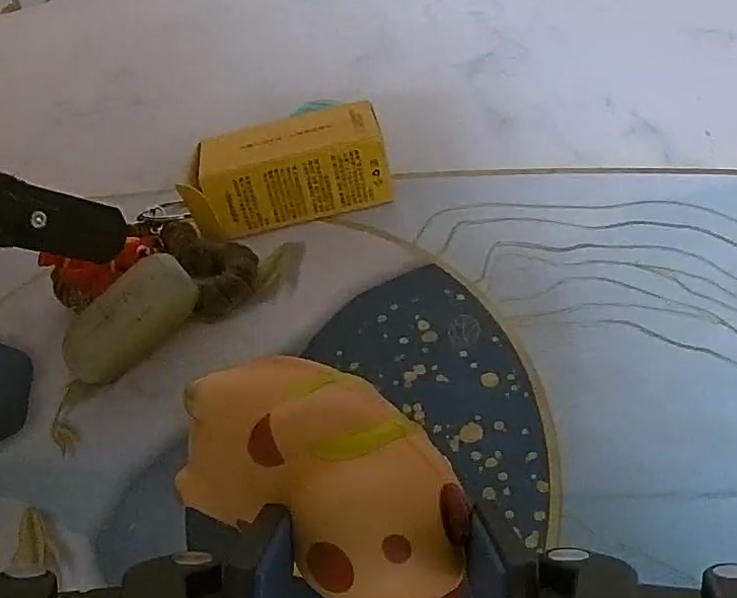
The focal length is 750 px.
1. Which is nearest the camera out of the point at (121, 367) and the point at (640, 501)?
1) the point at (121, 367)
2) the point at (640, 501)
2
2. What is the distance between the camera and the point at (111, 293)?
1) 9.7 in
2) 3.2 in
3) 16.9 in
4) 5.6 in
1
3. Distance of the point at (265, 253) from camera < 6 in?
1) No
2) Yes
1
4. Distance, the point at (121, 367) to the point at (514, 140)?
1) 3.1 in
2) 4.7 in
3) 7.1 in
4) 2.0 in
3
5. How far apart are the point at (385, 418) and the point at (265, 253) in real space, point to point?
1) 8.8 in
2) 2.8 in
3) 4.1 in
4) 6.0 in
4
